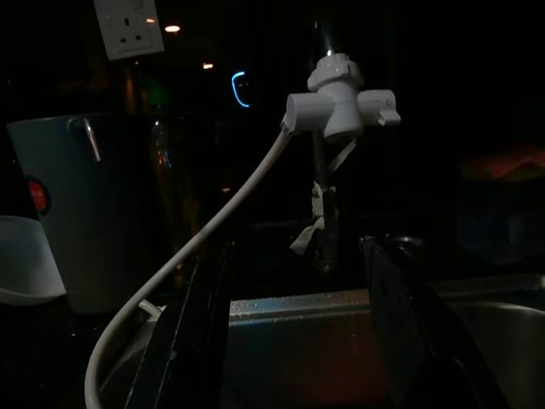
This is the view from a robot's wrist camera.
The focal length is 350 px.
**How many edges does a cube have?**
Twelve edges

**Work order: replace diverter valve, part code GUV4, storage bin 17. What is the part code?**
The part code is GUV4.

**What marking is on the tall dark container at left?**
It has a round red mark on its side.

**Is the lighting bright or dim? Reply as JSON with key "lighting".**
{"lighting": "dim"}

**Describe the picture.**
A dimly lit sink area shows a tap with a white plastic fitting and hose, a tall dark container to the left, and black gripper fingers in front.

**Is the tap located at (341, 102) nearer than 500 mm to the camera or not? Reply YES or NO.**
YES

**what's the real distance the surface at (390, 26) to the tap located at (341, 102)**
286 mm

